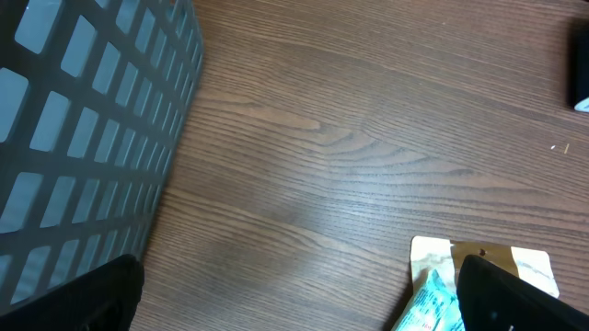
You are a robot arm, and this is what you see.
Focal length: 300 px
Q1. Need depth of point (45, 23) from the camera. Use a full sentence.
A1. Looking through the camera, point (45, 23) is about 0.124 meters away.

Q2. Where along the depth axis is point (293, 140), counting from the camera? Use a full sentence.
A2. The camera sees point (293, 140) at a depth of 0.349 meters.

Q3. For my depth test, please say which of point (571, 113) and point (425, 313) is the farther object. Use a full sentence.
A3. In this photo, of point (571, 113) and point (425, 313), the more distant one is point (571, 113).

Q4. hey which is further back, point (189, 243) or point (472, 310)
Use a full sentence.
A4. Between point (189, 243) and point (472, 310), the object deeper in the scene is point (189, 243).

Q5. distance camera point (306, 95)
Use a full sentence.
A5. In this image, the depth of point (306, 95) is roughly 0.356 meters.

